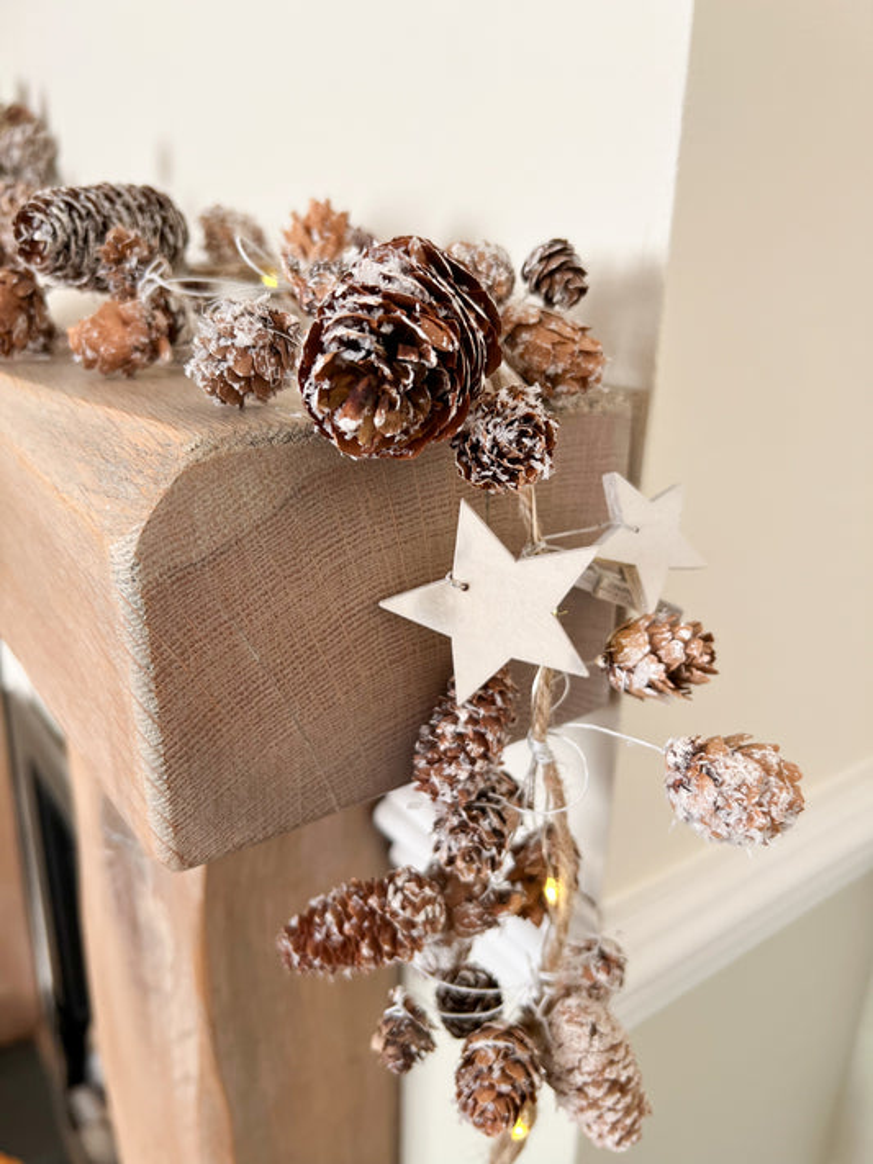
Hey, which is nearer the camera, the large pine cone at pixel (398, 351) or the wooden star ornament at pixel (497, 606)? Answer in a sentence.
The closer one is the large pine cone.
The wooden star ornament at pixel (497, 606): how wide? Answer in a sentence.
I'd say 46 mm.
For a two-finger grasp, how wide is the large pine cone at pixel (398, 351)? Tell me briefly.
roughly 51 mm
